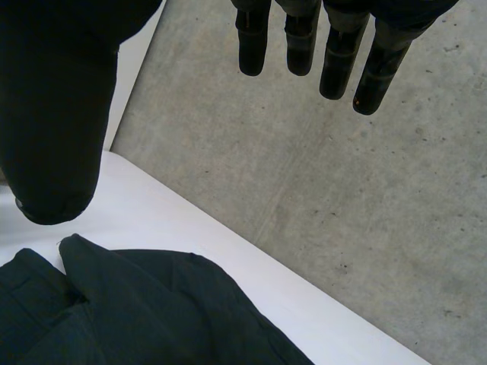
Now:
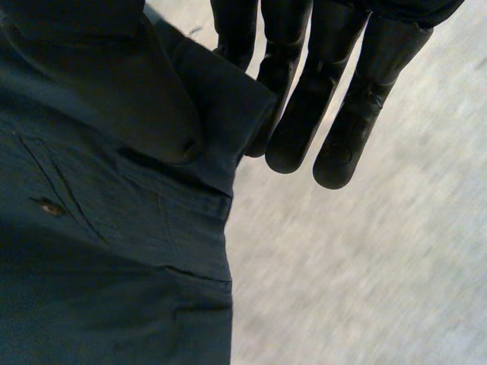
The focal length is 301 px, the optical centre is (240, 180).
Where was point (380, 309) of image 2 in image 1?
out of view
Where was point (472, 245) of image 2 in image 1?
out of view
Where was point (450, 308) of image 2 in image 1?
out of view
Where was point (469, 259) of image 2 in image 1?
out of view
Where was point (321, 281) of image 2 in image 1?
out of view
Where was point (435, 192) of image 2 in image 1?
out of view
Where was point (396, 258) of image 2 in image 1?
out of view
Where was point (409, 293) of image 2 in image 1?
out of view
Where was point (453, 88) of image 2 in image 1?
out of view
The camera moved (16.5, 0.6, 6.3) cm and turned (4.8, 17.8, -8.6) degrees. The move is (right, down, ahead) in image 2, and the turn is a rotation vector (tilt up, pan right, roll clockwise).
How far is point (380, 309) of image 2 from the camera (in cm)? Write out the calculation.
Same point in image 1: out of view, so can't triangulate
Estimated depth ≈ 56.2 cm
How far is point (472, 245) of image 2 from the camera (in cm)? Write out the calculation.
Same point in image 1: out of view, so can't triangulate
Estimated depth ≈ 55.3 cm
